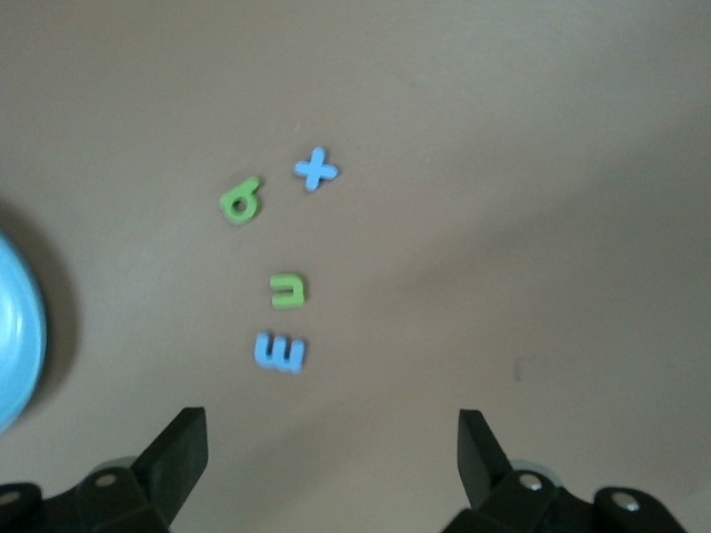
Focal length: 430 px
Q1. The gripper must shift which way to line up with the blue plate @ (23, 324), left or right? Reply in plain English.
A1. Should be left.

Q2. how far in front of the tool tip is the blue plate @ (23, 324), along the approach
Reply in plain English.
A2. 15.9 cm ahead.

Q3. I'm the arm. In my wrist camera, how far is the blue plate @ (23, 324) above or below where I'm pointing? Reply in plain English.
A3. Move 0.8 cm up.

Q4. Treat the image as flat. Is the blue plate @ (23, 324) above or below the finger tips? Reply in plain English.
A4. In the image, the blue plate @ (23, 324) is above the finger tips.

